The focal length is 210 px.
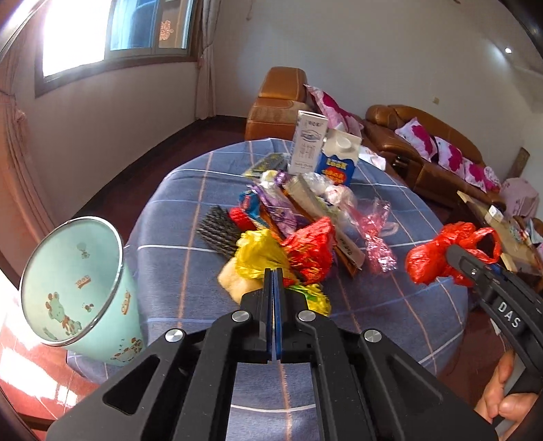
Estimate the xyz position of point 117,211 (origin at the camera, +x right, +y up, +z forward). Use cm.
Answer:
(-100.5, 6.1, 111.4)

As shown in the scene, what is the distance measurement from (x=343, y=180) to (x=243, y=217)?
241mm

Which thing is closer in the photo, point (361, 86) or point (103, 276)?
point (103, 276)

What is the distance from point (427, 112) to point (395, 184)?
2.755m

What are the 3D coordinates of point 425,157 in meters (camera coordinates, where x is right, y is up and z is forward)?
(1.573, 0.648, 1.684)

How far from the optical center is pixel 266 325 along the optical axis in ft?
0.247

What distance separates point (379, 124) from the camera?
196.4cm

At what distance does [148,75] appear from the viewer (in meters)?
1.165

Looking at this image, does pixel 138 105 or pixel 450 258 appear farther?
pixel 138 105

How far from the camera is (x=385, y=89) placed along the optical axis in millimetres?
1981

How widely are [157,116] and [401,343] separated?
2.055 meters

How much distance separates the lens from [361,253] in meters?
0.268

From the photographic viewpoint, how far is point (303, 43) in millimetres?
1801

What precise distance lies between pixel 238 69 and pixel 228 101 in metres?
0.446

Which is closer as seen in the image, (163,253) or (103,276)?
(163,253)

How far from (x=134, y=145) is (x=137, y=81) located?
52.2cm

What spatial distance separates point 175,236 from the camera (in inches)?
9.88

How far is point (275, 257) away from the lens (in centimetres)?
18.5

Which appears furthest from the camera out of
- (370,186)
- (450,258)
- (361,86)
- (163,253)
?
(361,86)

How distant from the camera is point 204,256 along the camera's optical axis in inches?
9.38

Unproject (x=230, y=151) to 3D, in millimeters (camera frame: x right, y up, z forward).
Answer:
(-93, 156, 456)

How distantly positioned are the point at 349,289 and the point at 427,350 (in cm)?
13.5

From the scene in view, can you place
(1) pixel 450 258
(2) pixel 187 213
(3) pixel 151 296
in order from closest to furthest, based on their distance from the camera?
(1) pixel 450 258
(3) pixel 151 296
(2) pixel 187 213
